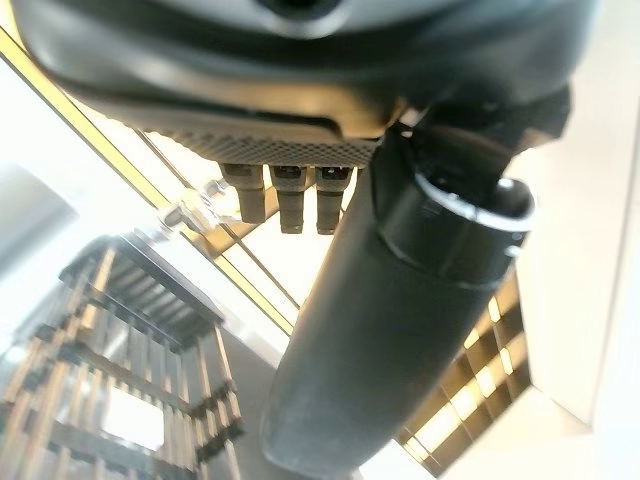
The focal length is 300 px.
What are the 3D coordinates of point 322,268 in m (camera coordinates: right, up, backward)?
(-0.002, -0.004, -0.072)

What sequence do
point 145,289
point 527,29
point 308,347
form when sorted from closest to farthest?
point 527,29 < point 308,347 < point 145,289

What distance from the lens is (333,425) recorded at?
0.08m

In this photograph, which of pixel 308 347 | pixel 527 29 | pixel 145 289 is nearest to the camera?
pixel 527 29

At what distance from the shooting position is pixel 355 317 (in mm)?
64

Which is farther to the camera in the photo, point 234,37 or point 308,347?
point 308,347

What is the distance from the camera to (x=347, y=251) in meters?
0.06

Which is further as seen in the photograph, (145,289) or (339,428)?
(145,289)

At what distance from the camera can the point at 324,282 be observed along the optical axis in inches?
2.73

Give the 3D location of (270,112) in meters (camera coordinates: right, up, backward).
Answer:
(-0.011, 0.024, -0.052)

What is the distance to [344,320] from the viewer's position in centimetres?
6.5

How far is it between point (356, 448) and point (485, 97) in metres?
0.09

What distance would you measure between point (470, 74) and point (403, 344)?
0.160ft

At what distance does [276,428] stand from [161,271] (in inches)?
17.84

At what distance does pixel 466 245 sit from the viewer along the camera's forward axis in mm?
52

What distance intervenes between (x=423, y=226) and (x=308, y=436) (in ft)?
0.23

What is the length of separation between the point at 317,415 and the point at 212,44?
0.08 m

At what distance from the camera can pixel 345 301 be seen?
6.4cm

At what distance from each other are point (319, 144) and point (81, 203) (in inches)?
18.60

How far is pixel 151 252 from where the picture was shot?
1.525 ft

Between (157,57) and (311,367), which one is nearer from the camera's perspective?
(157,57)

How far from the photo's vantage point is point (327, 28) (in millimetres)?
39

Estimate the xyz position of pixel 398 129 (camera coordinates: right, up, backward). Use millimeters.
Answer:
(12, 22, -55)
